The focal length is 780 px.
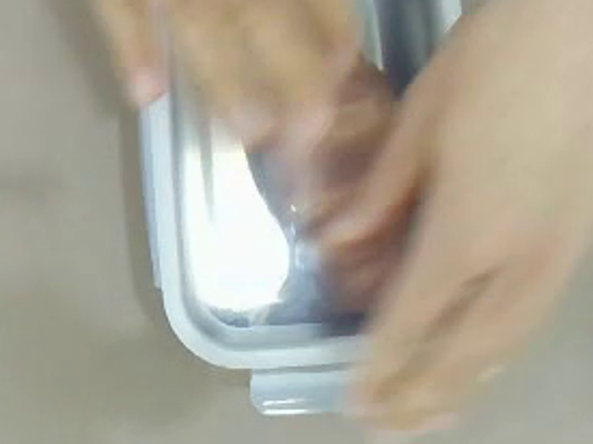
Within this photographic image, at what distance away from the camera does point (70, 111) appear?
1.140 ft

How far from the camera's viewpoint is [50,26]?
1.131 feet

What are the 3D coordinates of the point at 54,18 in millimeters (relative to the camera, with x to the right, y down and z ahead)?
(-110, -97, 345)

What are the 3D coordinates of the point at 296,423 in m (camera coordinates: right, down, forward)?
(0.001, 0.098, 0.374)

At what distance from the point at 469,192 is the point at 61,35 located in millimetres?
215

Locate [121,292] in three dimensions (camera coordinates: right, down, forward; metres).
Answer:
(-0.080, 0.032, 0.354)

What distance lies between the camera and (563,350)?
40.8cm

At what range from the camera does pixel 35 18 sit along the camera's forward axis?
0.343 m

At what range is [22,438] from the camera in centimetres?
34.5

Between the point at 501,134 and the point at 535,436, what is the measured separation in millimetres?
245

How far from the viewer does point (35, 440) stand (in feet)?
1.135

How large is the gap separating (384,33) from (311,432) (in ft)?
0.645

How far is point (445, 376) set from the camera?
25.1 centimetres

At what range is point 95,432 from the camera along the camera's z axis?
353 millimetres

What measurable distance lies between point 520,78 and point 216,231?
0.592ft

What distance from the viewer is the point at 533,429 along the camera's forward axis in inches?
15.95

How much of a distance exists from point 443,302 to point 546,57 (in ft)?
0.261
